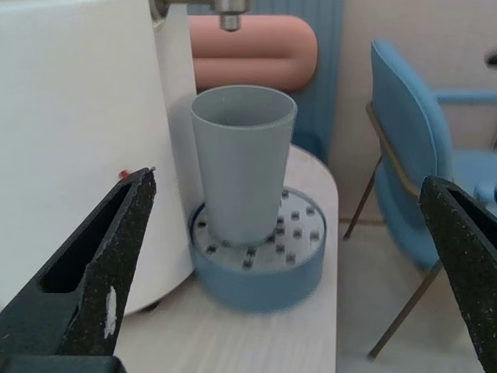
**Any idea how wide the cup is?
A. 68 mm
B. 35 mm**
A

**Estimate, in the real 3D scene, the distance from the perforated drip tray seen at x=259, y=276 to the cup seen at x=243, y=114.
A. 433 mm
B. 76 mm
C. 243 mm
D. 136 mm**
D

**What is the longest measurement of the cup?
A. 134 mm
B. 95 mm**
A

